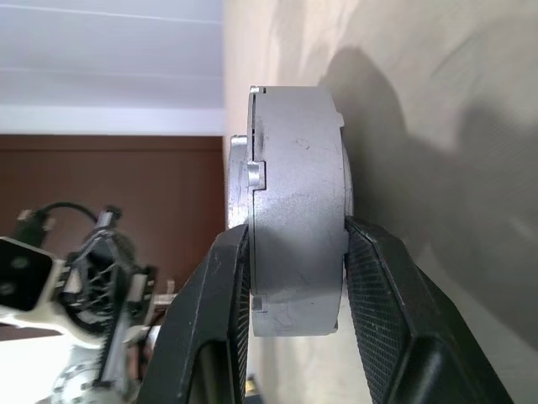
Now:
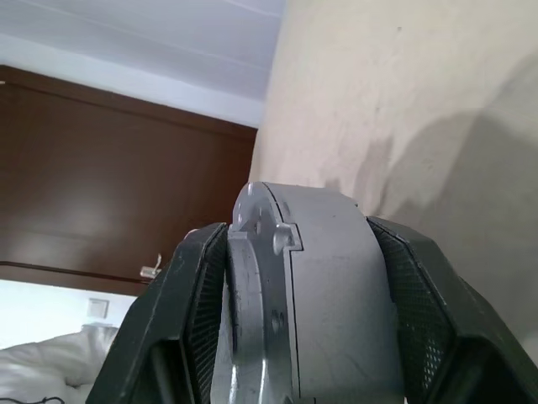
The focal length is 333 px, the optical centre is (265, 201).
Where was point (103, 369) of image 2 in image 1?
on the gripper
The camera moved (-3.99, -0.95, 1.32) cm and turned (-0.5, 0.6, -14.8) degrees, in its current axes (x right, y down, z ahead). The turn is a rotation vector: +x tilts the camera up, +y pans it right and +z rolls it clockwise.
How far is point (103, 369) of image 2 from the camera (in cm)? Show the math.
Same point in image 1: it moves with the camera, so can't triangulate
Depth by eye ~ 5.8 cm
